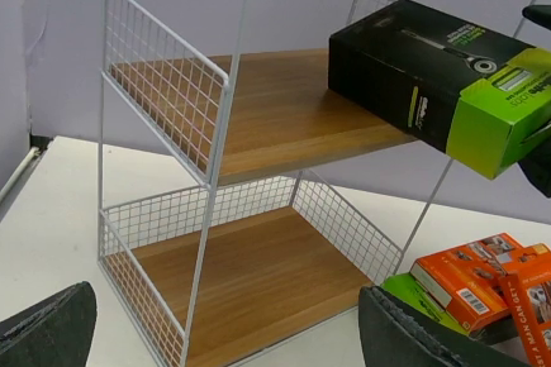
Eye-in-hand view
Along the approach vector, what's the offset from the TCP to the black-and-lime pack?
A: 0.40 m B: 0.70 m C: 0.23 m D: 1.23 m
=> C
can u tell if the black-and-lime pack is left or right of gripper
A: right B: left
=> A
